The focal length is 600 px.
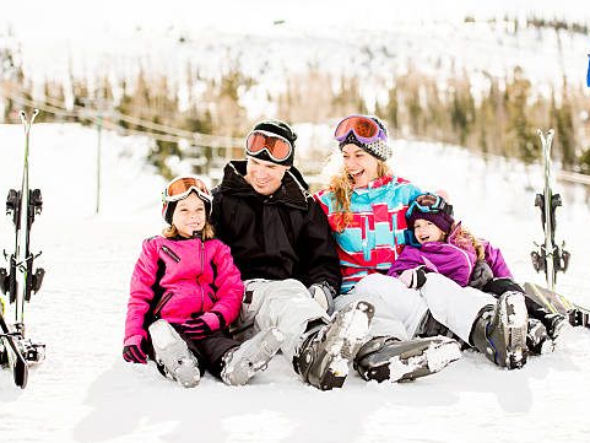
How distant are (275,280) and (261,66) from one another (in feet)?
168

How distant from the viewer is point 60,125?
87.2ft

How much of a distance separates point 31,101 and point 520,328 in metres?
30.5

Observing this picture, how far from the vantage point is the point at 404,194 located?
10.1 ft

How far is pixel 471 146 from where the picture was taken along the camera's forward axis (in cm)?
2949

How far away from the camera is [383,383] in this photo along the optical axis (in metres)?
2.09

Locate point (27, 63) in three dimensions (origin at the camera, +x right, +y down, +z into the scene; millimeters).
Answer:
(-17225, -10193, 39370)

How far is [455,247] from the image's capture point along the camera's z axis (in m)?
2.86

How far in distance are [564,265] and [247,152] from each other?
191 centimetres

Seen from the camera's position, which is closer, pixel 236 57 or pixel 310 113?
pixel 310 113

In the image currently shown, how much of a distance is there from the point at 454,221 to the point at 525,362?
829mm

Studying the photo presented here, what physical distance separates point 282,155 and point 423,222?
76 centimetres

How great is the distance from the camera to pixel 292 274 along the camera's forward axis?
9.43 ft

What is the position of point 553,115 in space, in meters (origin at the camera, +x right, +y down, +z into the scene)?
(13.29, -5.41, 30.57)

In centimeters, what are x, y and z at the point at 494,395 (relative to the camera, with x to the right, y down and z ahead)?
(66, 58, 197)

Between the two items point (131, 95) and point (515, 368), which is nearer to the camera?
point (515, 368)

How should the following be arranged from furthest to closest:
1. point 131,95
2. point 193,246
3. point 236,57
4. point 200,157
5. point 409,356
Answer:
1. point 236,57
2. point 131,95
3. point 200,157
4. point 193,246
5. point 409,356

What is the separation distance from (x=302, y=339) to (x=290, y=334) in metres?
0.07

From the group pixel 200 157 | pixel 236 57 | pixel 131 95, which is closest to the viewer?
pixel 200 157

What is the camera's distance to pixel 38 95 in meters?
29.9

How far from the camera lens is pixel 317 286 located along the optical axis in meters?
2.68

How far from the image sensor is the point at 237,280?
8.60 ft

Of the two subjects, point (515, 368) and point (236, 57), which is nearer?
point (515, 368)
